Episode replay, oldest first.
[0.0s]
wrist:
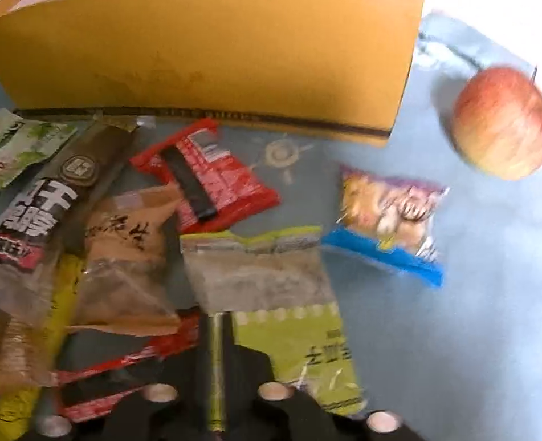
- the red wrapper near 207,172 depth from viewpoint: 19.7cm
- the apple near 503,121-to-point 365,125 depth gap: 4.5cm
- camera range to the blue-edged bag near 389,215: 18.2cm
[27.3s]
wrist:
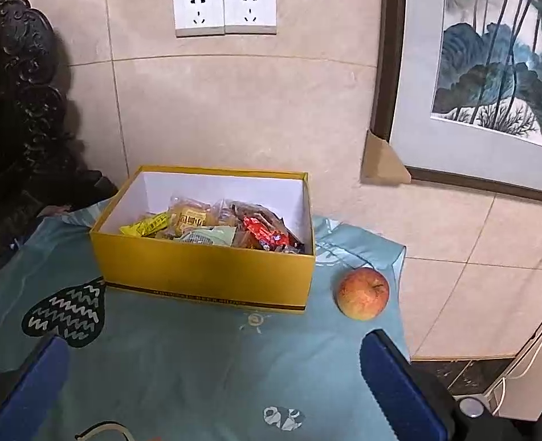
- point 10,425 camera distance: 5.7cm
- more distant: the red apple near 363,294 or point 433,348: Point 433,348
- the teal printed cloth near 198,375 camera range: 41.8cm
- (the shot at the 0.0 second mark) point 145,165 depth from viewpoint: 20.8cm
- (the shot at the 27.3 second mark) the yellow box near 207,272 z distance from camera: 47.8cm
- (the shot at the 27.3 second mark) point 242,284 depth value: 48.7cm
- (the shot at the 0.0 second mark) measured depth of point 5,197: 22.3cm
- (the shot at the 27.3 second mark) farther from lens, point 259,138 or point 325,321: Point 259,138
